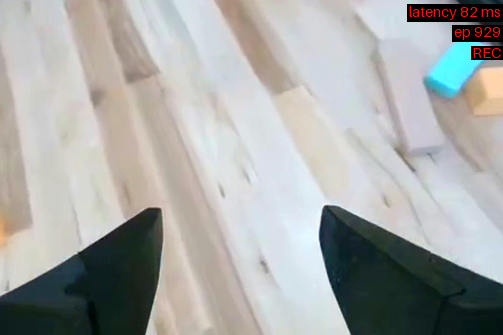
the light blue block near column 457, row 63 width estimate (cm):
3.1
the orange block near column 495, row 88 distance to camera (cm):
31.5
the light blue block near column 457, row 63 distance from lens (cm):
34.6
